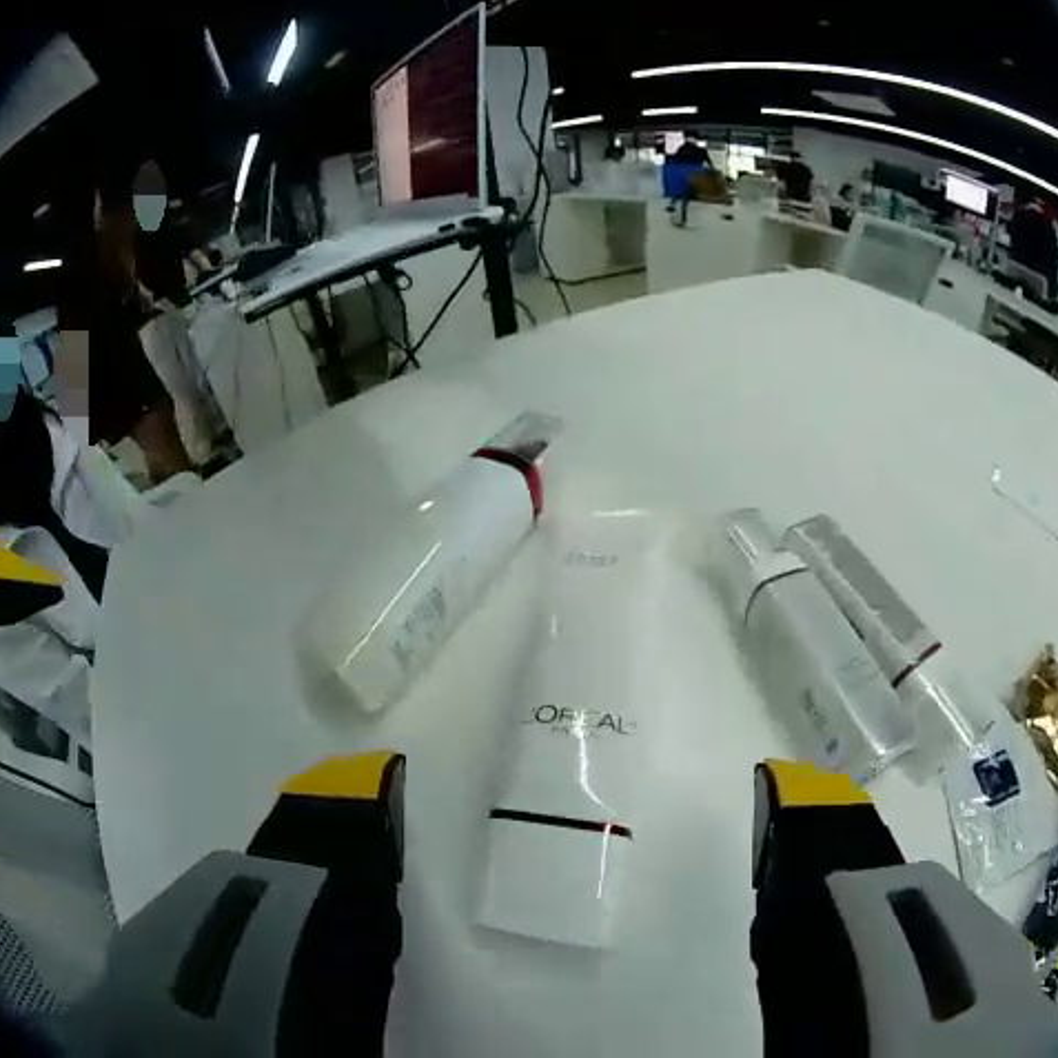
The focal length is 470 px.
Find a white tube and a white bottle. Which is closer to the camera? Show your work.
White tube: at (562, 815), depth ≈ 11.3 cm
White bottle: at (384, 619), depth ≈ 16.0 cm
Depths: 11.3 < 16.0
Answer: white tube
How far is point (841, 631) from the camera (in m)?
0.14
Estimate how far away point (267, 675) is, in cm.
18.3
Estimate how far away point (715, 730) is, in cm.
15.4
